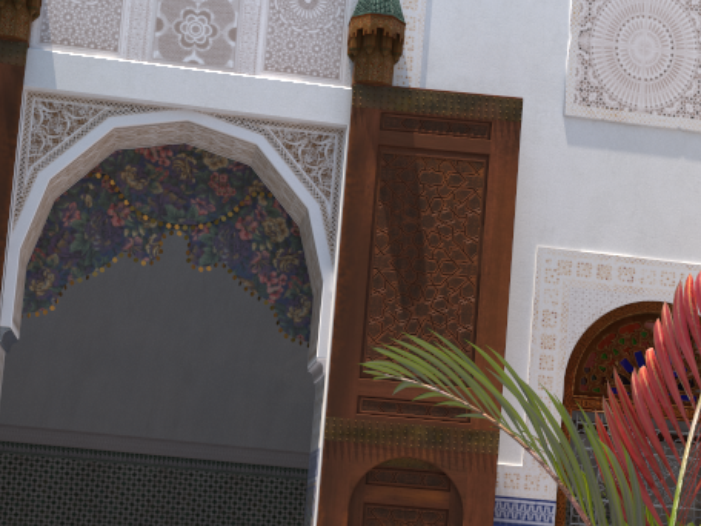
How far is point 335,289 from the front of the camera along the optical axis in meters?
4.53

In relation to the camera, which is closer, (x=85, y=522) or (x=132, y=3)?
(x=132, y=3)

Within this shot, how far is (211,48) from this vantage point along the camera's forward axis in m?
4.65

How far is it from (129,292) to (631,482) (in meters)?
4.21

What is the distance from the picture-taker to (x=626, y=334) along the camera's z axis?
15.4ft

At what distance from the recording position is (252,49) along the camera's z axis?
4.67 m

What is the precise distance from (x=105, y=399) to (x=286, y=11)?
119 inches

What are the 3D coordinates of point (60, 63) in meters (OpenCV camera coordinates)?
(-0.96, -0.65, 4.54)

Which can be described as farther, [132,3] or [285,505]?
[285,505]

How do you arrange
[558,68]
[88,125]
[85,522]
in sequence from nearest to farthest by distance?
[88,125] < [558,68] < [85,522]

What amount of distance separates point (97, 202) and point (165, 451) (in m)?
2.58

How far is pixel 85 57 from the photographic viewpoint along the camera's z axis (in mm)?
4565

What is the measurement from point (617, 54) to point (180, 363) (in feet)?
10.5

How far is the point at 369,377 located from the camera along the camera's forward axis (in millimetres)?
4421

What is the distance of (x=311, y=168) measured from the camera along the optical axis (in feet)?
15.2

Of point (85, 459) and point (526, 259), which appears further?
point (85, 459)

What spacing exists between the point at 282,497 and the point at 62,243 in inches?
110

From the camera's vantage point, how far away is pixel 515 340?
182 inches

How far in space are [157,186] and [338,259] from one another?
752mm

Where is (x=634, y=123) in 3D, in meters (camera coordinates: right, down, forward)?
(0.99, -0.48, 4.83)

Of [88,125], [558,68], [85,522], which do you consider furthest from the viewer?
[85,522]

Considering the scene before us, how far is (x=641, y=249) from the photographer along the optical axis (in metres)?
4.75

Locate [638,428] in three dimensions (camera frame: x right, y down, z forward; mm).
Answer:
(799, 460, 3734)
